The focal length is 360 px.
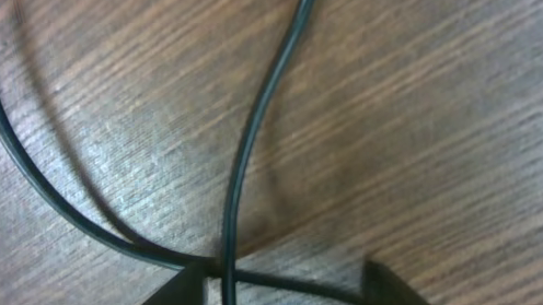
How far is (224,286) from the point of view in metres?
0.100

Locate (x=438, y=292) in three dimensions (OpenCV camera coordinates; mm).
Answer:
(45, 38, 94)

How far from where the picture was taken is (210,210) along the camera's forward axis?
98mm

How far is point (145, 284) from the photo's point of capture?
106mm

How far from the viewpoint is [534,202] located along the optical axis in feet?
0.281

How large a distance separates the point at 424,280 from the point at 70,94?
4.24 inches

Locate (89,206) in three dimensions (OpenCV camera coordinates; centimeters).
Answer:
(-5.2, 1.5, 10.3)

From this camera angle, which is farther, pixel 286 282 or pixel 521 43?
pixel 286 282

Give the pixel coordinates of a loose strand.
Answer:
(260, 117)

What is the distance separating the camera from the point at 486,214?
3.47 inches

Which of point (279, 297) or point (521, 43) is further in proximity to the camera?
point (279, 297)

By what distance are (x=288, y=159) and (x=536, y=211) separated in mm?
65

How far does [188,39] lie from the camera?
0.090 m

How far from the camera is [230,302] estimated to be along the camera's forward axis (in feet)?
0.331

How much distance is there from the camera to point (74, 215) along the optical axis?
10.4cm

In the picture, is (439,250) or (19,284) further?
(19,284)

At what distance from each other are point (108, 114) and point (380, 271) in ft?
0.264

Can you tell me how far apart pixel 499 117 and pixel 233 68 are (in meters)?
0.066
